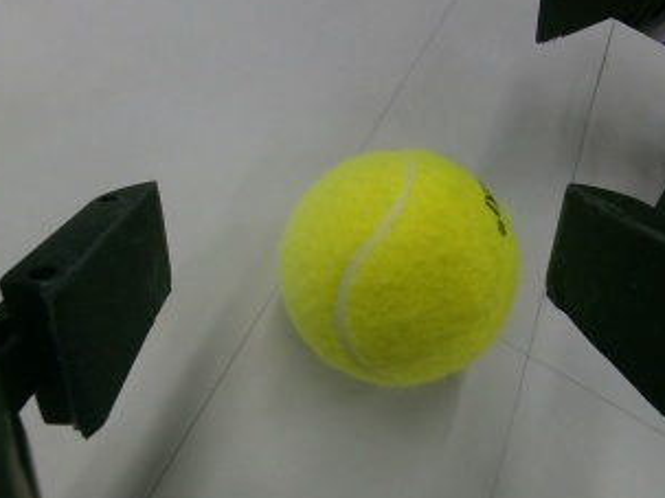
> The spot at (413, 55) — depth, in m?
The z-distance from the camera to the spot at (413, 55) is 0.241 m.
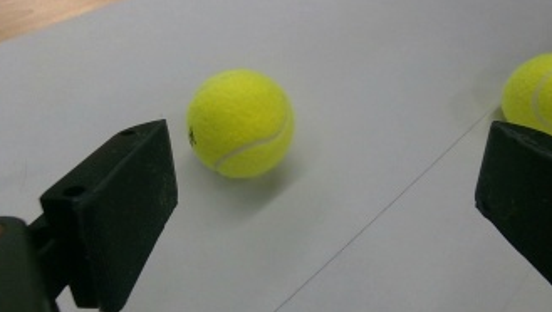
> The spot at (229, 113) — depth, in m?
The z-distance from the camera to the spot at (229, 113) is 0.200 m.
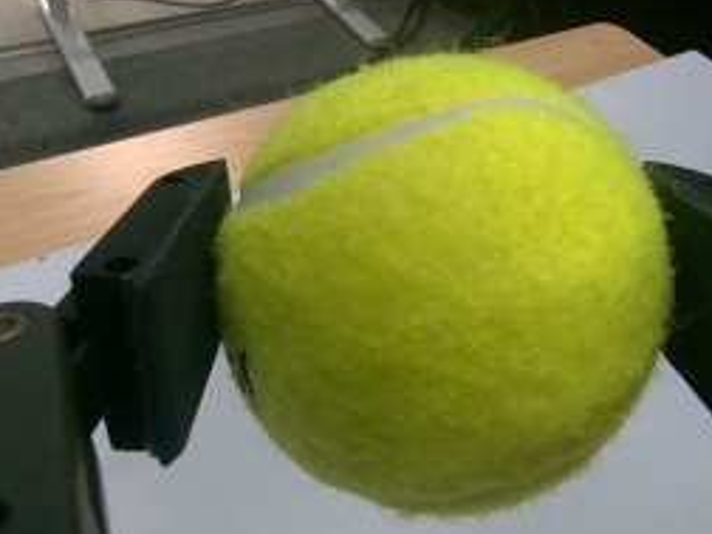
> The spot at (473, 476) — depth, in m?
The z-distance from the camera to the spot at (473, 476) is 0.082 m.
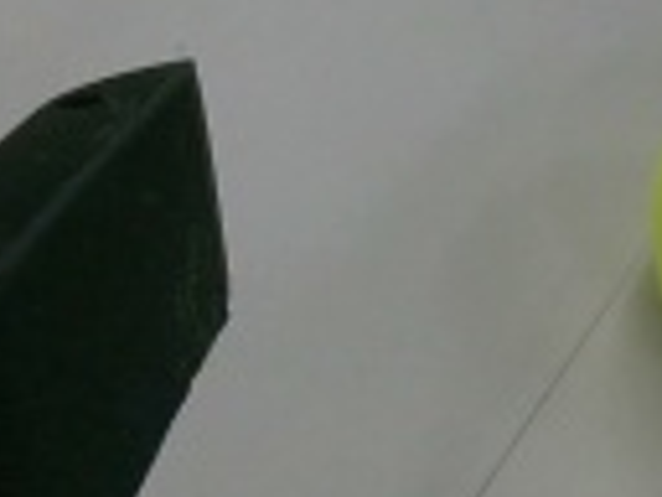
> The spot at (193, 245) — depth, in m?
The z-distance from the camera to the spot at (193, 245) is 0.100 m.
